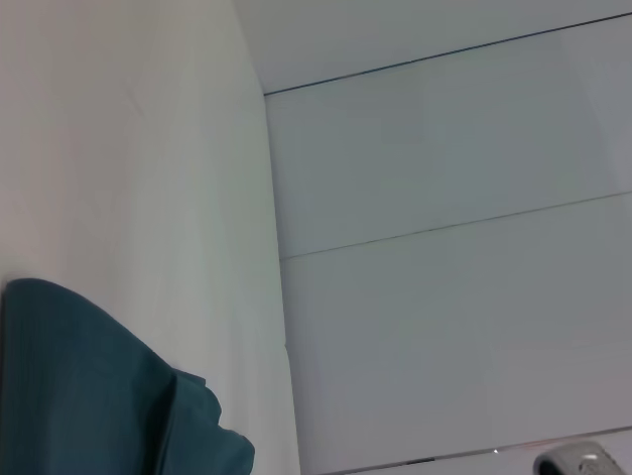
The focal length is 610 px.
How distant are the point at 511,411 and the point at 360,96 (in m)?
0.669

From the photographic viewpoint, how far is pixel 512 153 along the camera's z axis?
1136 millimetres

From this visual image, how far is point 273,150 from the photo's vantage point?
123.4 centimetres

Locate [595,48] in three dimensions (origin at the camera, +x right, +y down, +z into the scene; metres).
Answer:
(0.539, -0.364, 1.208)

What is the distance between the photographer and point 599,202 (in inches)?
41.96

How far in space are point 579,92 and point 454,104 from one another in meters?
0.227

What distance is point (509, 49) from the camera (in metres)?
1.240

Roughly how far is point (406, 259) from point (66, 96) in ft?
2.534

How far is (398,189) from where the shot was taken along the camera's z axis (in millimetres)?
1145

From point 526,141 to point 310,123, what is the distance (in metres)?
0.414

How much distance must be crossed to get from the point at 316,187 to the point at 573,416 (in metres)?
0.585

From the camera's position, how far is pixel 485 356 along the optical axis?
98.0cm

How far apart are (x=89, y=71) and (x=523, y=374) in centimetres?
78.4

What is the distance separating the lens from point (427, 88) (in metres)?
1.234

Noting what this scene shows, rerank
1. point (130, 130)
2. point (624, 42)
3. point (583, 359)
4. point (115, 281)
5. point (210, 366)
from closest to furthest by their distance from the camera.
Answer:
point (115, 281) → point (130, 130) → point (210, 366) → point (583, 359) → point (624, 42)

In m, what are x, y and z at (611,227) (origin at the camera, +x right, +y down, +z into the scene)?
(0.493, -0.017, 1.043)

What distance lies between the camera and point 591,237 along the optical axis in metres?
1.040

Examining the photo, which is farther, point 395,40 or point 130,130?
point 395,40

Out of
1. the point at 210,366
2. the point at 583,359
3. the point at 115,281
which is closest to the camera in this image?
the point at 115,281

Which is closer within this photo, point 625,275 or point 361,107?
point 625,275

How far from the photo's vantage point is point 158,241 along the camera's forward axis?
49.8cm

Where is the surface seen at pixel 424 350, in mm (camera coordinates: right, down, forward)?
(177, 184, 1000)
